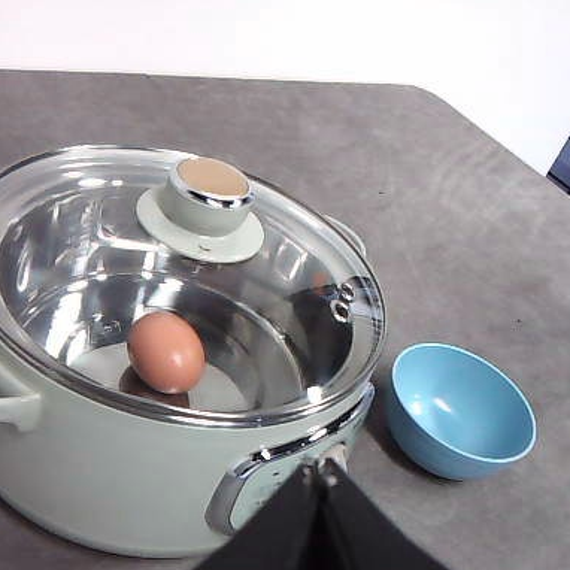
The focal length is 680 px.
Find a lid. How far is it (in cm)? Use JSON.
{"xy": [87, 239], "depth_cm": 43.4}
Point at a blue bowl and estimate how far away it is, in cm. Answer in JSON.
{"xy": [461, 418], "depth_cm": 54.8}
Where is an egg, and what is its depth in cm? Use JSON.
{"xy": [166, 351], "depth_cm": 41.3}
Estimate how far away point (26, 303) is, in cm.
39.4
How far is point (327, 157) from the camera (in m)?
0.865
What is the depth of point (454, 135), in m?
1.068
